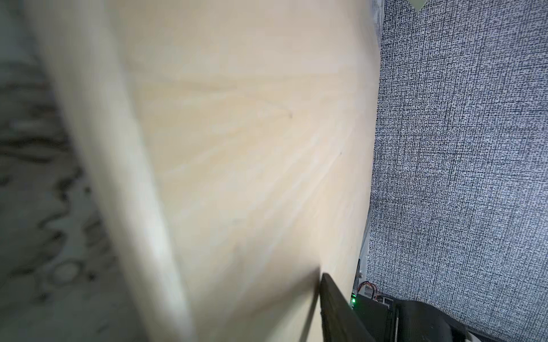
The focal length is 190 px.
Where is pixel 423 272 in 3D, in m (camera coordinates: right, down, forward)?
(0.410, 0.264, 0.547)

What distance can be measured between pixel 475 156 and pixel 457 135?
5.7 cm

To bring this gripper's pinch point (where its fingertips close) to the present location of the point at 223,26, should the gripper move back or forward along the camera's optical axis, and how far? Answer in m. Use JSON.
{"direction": "back", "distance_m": 0.053}

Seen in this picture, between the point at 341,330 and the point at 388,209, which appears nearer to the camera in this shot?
the point at 341,330

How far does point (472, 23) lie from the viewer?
0.382 metres

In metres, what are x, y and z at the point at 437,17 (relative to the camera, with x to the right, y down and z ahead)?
(0.333, -0.311, 0.404)

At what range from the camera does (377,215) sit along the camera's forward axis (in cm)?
56.8

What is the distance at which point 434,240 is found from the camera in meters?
0.512

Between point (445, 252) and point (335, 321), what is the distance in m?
0.623

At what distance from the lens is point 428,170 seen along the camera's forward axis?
0.479m

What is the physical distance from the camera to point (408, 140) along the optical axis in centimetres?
48.6

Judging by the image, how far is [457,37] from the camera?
397 mm

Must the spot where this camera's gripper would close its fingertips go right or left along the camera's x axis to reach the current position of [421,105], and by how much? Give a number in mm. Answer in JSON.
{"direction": "right", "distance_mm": 337}

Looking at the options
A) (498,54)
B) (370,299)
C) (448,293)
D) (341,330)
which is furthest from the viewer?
(448,293)

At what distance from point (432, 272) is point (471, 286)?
0.274 feet

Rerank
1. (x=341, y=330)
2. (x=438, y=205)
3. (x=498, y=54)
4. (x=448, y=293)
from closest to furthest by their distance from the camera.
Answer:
(x=341, y=330)
(x=498, y=54)
(x=438, y=205)
(x=448, y=293)

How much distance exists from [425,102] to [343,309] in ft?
1.765

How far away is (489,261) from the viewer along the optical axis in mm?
463

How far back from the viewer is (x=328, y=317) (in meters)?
0.077

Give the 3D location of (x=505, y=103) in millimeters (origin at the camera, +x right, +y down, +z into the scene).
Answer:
(457, -136, 386)

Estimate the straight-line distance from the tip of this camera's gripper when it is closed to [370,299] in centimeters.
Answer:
26.4

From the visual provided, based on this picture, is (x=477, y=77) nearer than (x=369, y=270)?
Yes

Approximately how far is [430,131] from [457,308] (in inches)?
18.47

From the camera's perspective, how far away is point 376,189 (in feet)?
1.808

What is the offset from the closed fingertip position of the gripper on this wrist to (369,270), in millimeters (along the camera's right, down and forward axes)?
(292, 245, 532)

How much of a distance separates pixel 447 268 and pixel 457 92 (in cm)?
42.2

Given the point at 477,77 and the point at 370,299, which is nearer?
the point at 370,299
